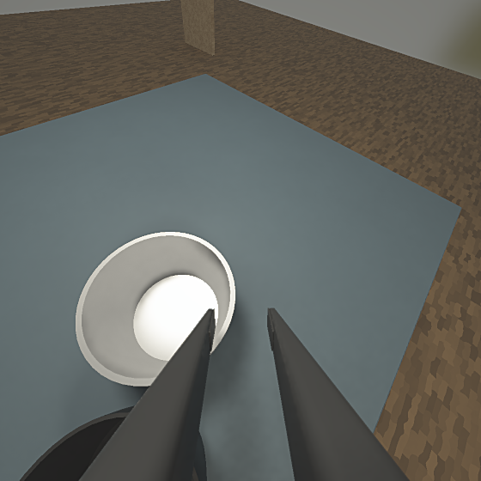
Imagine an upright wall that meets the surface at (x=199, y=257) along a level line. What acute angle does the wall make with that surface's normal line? approx. 84 degrees
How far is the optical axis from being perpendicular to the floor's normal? approx. 58 degrees
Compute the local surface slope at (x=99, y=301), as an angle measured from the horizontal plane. approx. 87 degrees
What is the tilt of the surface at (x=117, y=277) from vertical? approx. 5 degrees
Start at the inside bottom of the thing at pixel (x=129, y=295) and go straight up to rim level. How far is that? approx. 7.2 centimetres
